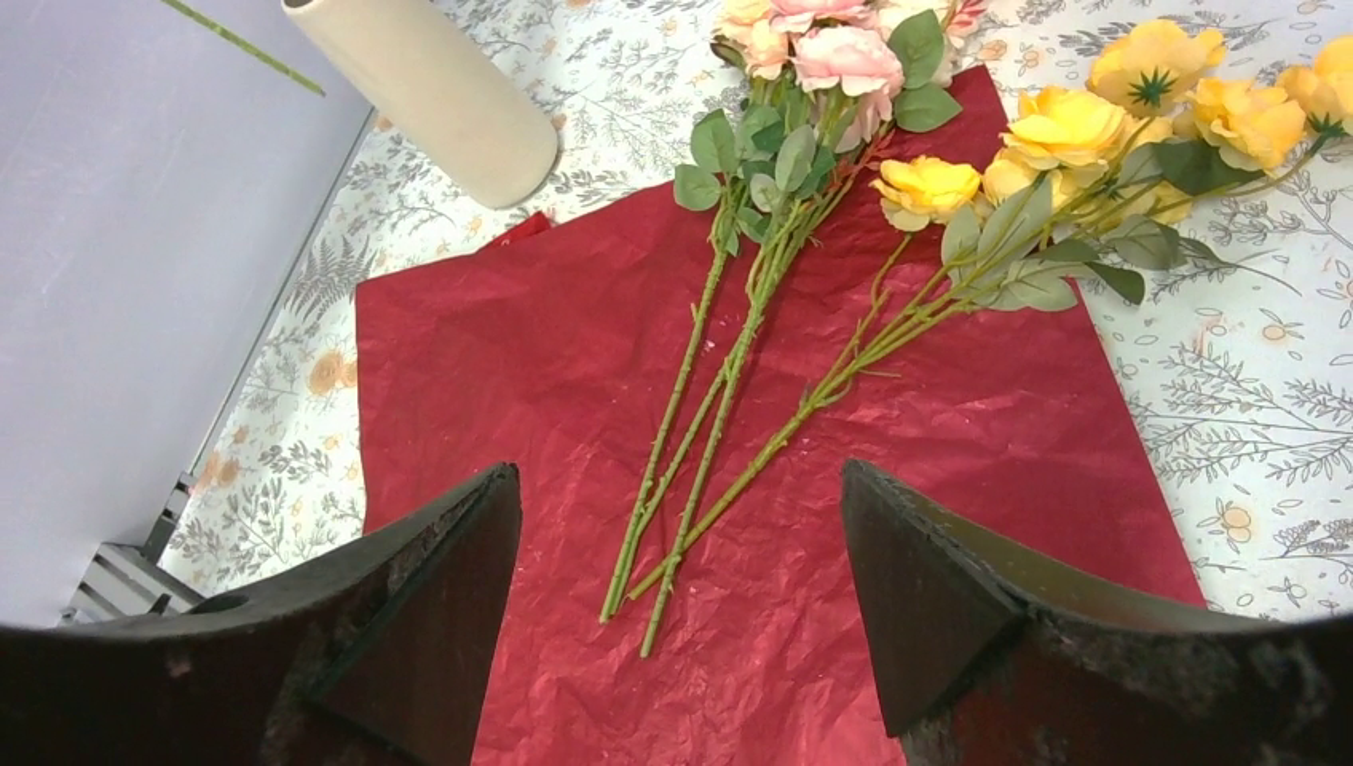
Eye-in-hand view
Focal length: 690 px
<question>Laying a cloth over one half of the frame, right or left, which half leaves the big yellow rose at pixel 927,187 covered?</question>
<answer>Right.</answer>
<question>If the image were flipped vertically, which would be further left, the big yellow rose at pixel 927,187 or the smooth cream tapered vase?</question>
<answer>The smooth cream tapered vase.</answer>
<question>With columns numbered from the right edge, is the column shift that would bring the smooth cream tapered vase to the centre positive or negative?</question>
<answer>Negative.</answer>
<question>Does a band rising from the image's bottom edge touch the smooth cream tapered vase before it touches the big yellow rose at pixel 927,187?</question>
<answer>No.</answer>
